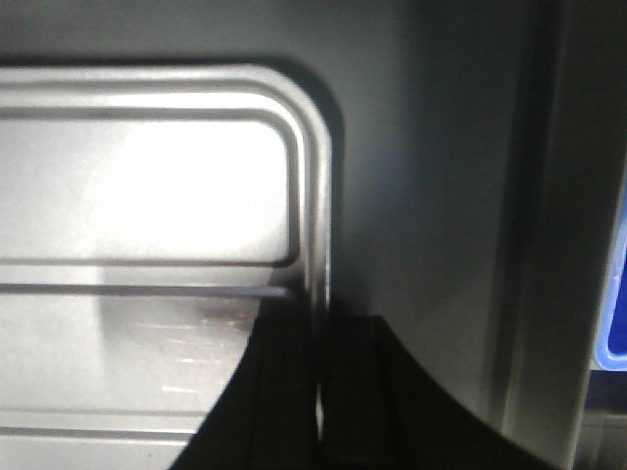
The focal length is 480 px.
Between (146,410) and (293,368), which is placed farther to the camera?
(146,410)

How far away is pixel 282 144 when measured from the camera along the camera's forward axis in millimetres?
109

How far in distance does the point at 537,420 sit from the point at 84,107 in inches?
5.30

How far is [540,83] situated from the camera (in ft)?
0.361

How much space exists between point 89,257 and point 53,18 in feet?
0.182

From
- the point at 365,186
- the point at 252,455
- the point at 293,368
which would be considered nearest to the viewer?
the point at 252,455

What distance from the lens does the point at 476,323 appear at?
5.05 inches

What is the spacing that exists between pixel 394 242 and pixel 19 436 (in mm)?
119

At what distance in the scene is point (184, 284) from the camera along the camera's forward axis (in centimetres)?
12.3

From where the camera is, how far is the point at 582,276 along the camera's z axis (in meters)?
0.110

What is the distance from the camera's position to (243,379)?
8.9 centimetres

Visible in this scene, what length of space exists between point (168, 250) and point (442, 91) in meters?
0.075

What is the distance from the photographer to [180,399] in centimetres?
13.3

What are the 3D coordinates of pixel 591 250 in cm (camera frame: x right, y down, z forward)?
(6.1, 0.7, 10.8)

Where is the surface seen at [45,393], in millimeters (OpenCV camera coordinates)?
(-74, 48, 134)

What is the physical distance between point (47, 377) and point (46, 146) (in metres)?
0.064

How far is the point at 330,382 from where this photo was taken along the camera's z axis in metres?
0.089

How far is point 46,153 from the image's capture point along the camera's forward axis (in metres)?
0.114

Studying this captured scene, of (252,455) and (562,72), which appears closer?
(252,455)

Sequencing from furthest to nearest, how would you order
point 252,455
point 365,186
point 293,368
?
point 365,186, point 293,368, point 252,455

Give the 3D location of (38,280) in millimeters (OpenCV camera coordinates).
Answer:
(-70, 16, 124)

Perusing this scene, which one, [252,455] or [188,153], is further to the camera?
[188,153]

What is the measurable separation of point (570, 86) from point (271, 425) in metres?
0.091
